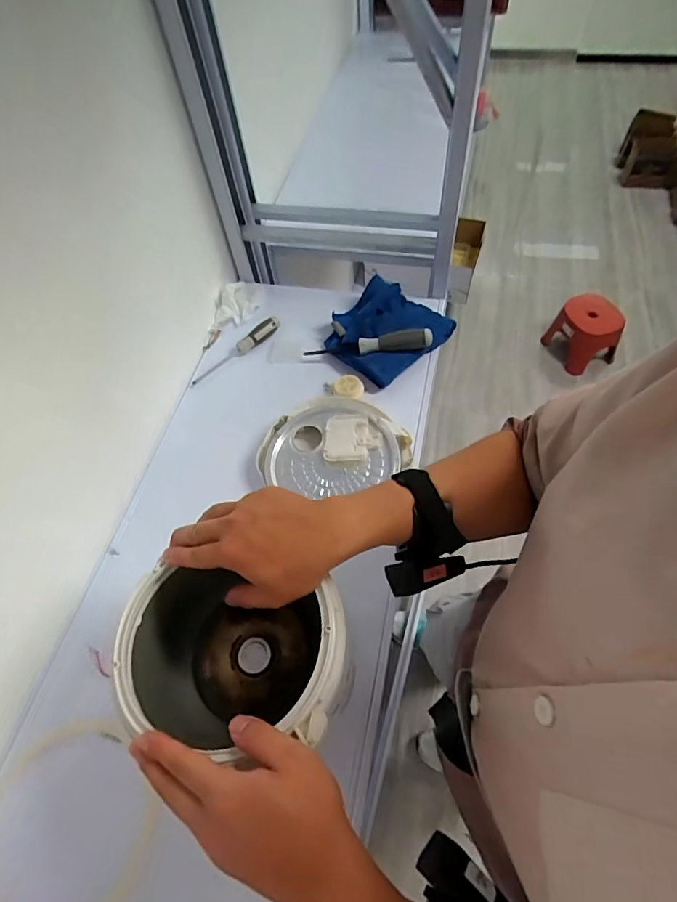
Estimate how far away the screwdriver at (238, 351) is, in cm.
82.1
